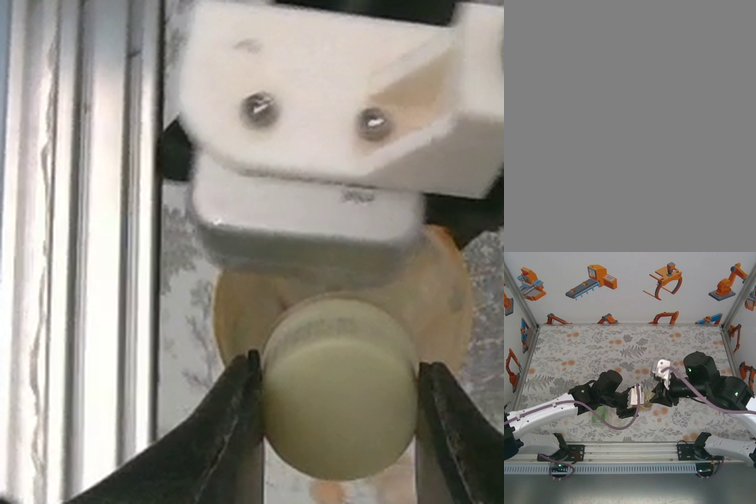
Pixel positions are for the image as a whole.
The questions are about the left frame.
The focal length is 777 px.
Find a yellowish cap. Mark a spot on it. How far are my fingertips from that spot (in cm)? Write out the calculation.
Where the fingertips would meet: at (347, 376), depth ≈ 14.9 cm
Yellowish cap: at (337, 369), depth ≈ 13.1 cm
Forward = object depth - fingertip depth = 13.1 - 14.9 = -1.8 cm
Right of the fingertips ≈ -0.1 cm
Down from the fingertips ≈ -0.3 cm
Distance = sqrt(forward^2 + right^2 + down^2) = sqrt((-1.8)^2 + (-0.1)^2 + (-0.3)^2) = 1.8 cm
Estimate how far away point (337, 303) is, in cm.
14.0
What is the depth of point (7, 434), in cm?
44.2
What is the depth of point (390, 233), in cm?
13.6
